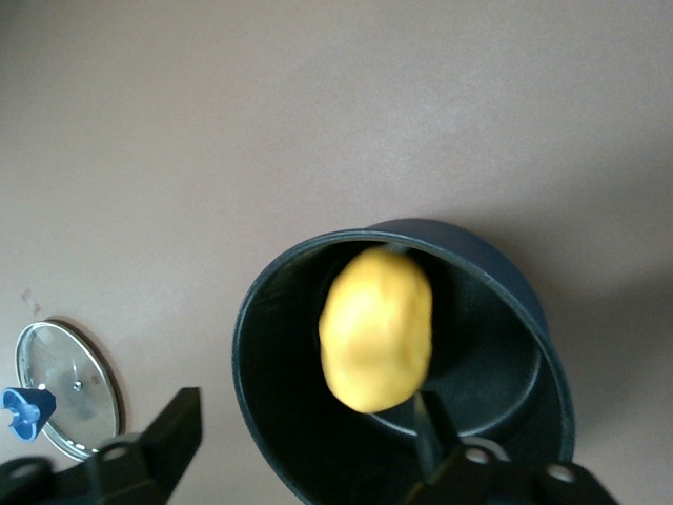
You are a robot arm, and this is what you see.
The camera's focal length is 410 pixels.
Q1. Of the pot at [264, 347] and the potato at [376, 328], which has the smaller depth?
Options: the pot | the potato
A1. the potato

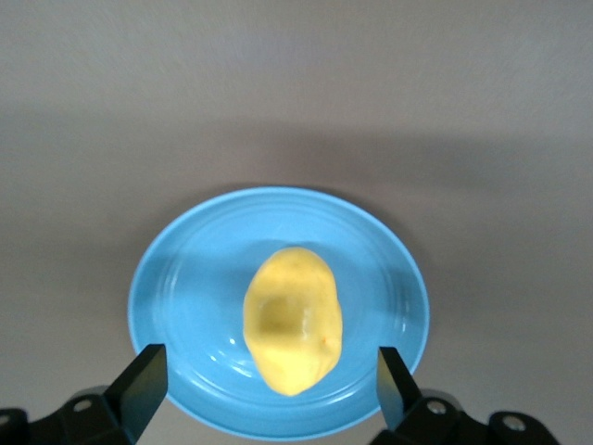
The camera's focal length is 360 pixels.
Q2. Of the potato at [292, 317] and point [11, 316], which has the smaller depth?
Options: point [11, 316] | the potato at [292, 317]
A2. the potato at [292, 317]

